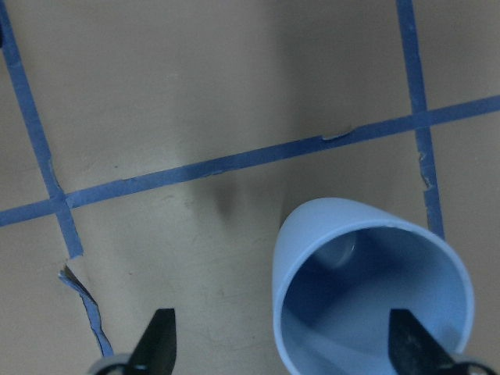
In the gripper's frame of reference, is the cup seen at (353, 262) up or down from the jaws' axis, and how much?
up: 0.2 cm
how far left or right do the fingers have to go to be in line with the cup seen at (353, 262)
right: 5.2 cm
